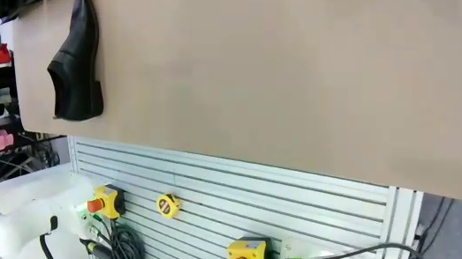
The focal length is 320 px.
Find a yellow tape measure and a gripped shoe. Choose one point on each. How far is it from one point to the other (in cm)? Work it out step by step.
Yellow tape measure: at (168, 203), depth ≈ 78.5 cm
Gripped shoe: at (79, 102), depth ≈ 59.1 cm
Gap in the image plane ≈ 26.5 cm
Depth gap = 78.5 - 59.1 = 19.4 cm
Total distance = √(gap in the image plane² + depth gap²) = √(26.5² + 19.4²) = 32.8 cm
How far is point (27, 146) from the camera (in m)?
3.327
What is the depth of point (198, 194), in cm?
73.0
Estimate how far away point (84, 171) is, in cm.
105.3
